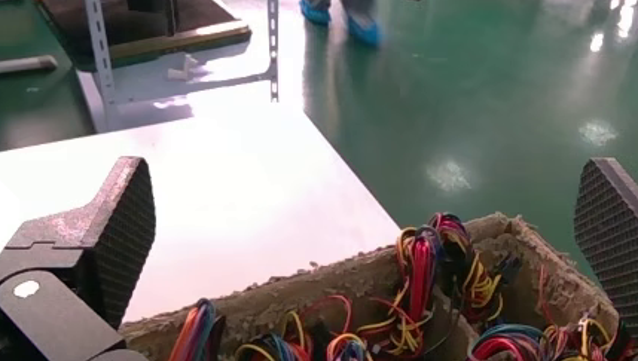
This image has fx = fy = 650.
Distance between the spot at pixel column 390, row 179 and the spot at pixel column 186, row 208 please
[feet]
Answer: 4.0ft
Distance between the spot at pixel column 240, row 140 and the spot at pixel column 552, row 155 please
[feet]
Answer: 4.7ft
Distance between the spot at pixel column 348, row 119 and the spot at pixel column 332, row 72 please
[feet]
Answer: 1.2ft
